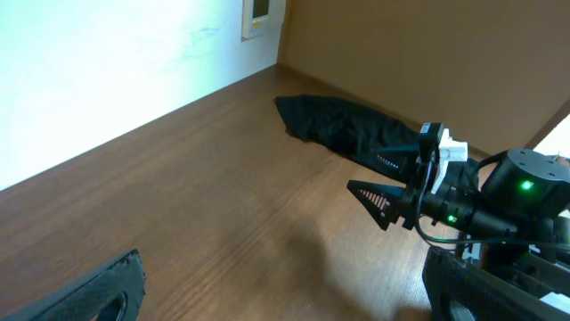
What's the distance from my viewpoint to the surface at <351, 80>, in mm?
Roughly 987 mm.

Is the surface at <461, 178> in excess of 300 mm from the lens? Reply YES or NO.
YES.

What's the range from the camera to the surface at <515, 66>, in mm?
Roughly 724 mm.

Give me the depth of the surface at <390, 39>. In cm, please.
Roughly 85.4 cm.

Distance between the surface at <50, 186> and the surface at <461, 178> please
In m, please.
Roughly 0.900 m.

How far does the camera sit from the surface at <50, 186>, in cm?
Roughly 53.9 cm.

